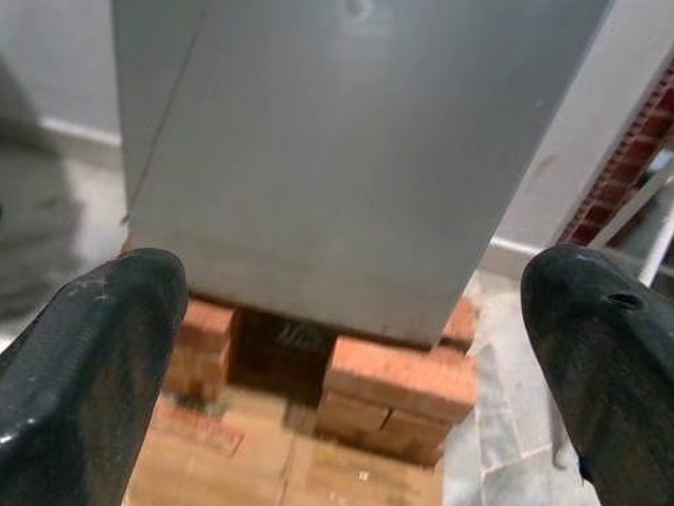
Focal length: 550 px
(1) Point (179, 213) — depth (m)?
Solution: 0.669 meters
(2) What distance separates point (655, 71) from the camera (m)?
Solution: 0.924 meters
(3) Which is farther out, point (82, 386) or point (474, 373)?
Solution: point (474, 373)
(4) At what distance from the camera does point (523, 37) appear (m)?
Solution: 0.480 meters
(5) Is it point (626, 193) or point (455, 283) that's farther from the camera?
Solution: point (626, 193)
